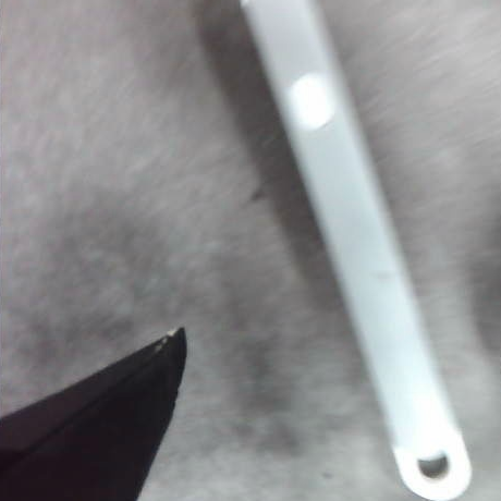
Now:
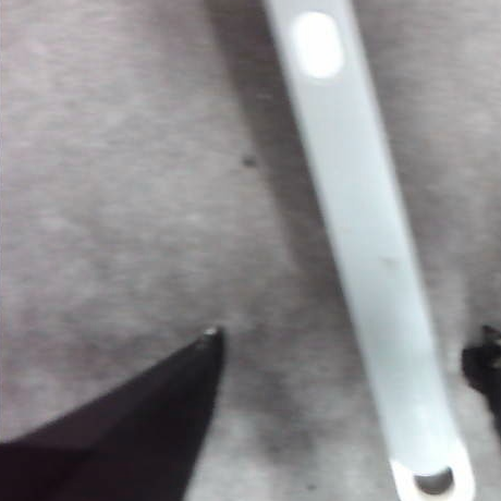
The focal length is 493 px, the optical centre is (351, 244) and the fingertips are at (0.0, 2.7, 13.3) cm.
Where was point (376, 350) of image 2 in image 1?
[376, 350]
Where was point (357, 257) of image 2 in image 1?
[354, 270]
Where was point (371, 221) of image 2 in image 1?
[367, 241]
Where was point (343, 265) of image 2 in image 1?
[342, 276]
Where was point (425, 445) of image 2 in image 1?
[424, 432]
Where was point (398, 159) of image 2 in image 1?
[386, 189]
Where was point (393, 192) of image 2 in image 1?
[382, 218]
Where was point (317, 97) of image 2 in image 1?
[315, 145]
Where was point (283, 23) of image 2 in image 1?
[283, 84]
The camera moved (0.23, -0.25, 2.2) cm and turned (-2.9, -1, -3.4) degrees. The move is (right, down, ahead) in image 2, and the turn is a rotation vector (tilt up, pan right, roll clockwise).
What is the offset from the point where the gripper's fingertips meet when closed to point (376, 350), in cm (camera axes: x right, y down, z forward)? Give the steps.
Match in image 1: (376, 350)
Lens distortion: small
Corrected for the turn = (376, 350) rotated by (2.9, 1, 3.4) degrees = (379, 326)
Disparity in y = 326 − 350 = -24 px
Pixels from centre = 326 − 244 = 82 px
Depth = (focal length × move down − pixels from centre × move ahead) ÷ disparity = (493 × (-0.25) − 82 × 2.2) ÷ (-24) = (-123.25 − 180.4) ÷ (-24) = -303.65 ÷ (-24) = 12.7 cm
Right of the camera = (x − centre x) × depth ÷ focal length = (376 − 351) × 12.7 ÷ 493 = 0.6 cm
Down from the camera = (y − centre y) × depth ÷ focal length = (350 − 244) × 12.7 ÷ 493 = 2.7 cm
Offset = (right, down, depth) − fingertips = (0.6, 2.7, 12.7) − (0.0, 2.7, 13.3) = (0.6, 0.0, -0.6) cm
Between the fingers? yes
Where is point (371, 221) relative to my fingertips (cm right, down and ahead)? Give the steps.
Match in image 1: (367, 241)
Lens distortion: small
Corrected for the turn = (367, 241) rotated by (2.9, 1, 3.4) degrees = (377, 217)
Disparity in x = 377 − 371 = 6 px, too small to triangulate
Estimated depth ≈ 12.4 cm
Right of the camera = (x − centre x) × depth ÷ focal length = (371 − 351) × 12.4 ÷ 493 = 0.5 cm
Down from the camera = (y − centre y) × depth ÷ focal length = (221 − 244) × 12.4 ÷ 493 = -0.6 cm
Offset = (right, down, depth) − fingertips = (0.5, -0.6, 12.4) − (0.0, 2.7, 13.3) = (0.5, -3.3, -0.9) cm
Between the fingers? no
